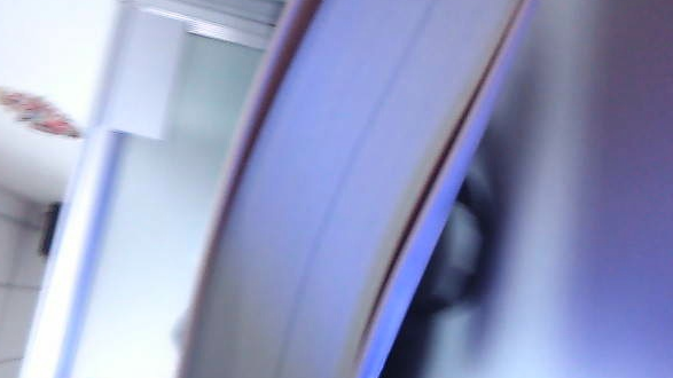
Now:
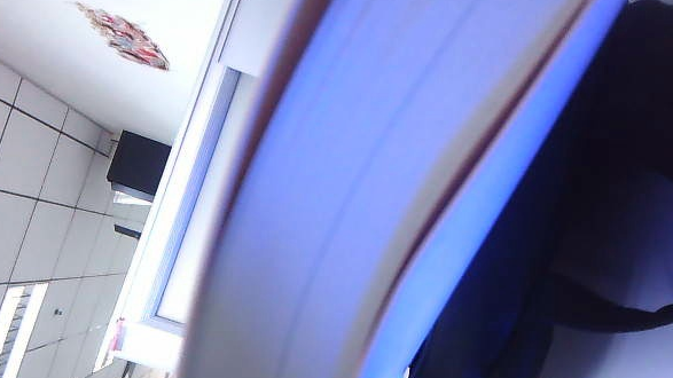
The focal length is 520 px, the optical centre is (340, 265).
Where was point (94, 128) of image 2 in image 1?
[22, 204]
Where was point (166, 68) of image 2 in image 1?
[78, 136]
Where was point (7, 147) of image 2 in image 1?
out of view
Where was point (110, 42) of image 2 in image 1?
[20, 117]
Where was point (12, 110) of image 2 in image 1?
out of view
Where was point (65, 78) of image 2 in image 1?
out of view
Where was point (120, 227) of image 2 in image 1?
hidden
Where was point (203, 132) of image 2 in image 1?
[93, 194]
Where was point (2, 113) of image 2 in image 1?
out of view
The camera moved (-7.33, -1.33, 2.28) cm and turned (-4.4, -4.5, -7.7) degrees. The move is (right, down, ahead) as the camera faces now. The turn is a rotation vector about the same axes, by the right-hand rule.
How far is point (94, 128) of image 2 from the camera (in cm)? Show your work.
Match in image 1: (22, 204)
Lens distortion: small
With the camera's turn undone = (22, 204) rotated by (4.4, 4.5, 7.7) degrees = (85, 128)
Disparity in x = 85 − 94 = -9 px, too small to triangulate
Depth ≈ 354.5 cm
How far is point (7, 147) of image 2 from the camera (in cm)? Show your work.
Match in image 1: out of view, so can't triangulate
Depth ≈ 281.1 cm
